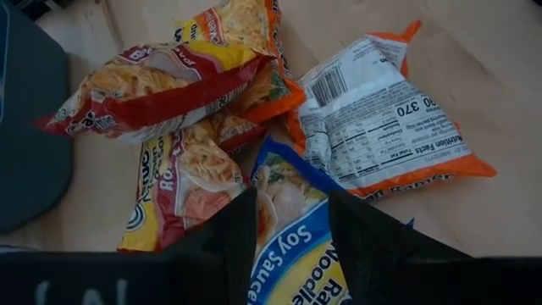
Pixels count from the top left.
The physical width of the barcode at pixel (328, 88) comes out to two centimetres.
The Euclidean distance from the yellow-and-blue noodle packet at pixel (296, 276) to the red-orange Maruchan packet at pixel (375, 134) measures ten centimetres.
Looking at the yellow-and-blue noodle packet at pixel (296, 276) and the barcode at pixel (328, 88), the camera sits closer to the yellow-and-blue noodle packet.
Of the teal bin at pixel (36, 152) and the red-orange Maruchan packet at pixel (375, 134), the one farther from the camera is the teal bin.
